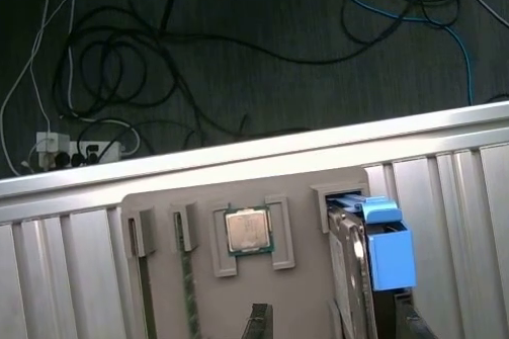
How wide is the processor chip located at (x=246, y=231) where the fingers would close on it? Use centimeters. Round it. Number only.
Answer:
3
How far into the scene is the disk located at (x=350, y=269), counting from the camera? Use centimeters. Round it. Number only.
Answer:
21
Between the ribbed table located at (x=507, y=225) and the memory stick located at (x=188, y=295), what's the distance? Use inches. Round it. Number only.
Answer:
11
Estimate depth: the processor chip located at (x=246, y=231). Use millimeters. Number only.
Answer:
320
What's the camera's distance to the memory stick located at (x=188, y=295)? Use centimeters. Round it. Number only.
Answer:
31
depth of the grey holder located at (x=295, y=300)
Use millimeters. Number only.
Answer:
330
